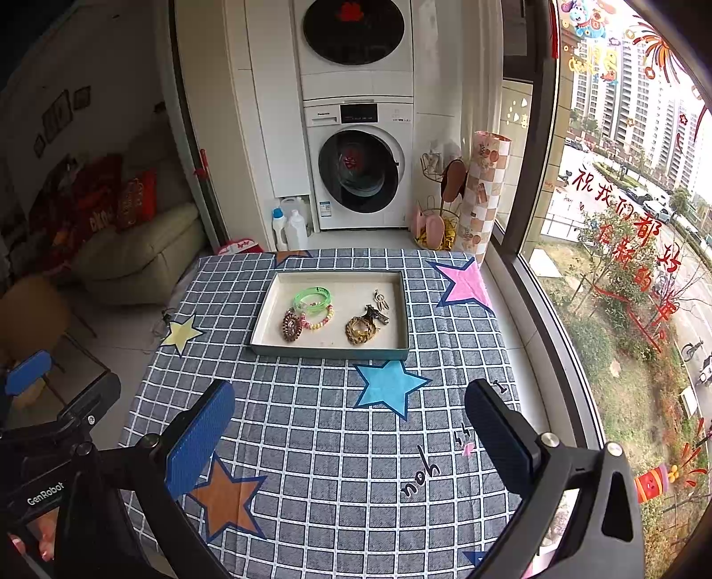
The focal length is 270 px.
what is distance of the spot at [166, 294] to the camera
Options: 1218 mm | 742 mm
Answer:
1218 mm
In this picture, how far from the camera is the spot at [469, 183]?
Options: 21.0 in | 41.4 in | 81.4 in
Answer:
41.4 in
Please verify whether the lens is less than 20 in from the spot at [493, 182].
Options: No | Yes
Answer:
No
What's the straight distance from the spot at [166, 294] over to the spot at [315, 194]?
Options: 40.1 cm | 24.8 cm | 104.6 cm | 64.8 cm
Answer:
104.6 cm
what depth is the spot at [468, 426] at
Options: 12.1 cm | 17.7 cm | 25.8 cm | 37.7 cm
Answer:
37.7 cm
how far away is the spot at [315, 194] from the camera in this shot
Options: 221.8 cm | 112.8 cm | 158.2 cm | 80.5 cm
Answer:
158.2 cm
